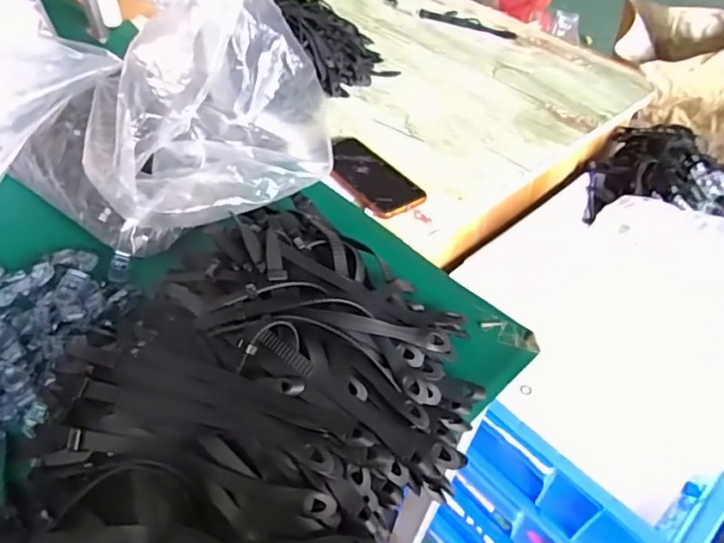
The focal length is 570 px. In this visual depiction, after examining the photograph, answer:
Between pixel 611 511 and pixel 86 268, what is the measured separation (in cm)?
60.5

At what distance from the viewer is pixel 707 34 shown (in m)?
1.33

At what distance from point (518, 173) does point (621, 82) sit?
1.201 ft

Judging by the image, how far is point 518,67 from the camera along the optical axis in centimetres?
104.8

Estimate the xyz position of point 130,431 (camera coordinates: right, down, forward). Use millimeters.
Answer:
(-163, 112, 386)

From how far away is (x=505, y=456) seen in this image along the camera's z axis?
2.525 ft

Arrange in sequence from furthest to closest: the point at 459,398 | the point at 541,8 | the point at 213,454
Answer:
the point at 541,8
the point at 459,398
the point at 213,454

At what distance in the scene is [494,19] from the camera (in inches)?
46.49

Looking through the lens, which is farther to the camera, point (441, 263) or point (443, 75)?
point (443, 75)

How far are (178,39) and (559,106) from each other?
2.131 ft

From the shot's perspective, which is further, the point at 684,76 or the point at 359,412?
the point at 684,76

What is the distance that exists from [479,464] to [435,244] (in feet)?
1.07

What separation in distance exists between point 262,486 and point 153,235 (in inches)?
10.79

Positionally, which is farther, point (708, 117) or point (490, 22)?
point (708, 117)

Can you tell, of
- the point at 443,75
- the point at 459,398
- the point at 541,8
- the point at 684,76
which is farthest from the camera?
the point at 541,8

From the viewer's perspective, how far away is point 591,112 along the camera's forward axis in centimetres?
95.4

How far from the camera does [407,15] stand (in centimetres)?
114.9

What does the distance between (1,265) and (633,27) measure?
4.477 feet

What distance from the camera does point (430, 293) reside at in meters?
0.55

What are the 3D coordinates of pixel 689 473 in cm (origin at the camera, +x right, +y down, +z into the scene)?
(38.4, 23.9, 70.0)

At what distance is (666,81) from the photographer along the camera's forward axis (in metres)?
1.29

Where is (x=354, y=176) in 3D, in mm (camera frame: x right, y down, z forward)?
(-12, -125, 757)

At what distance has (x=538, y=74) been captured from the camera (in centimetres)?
103.3
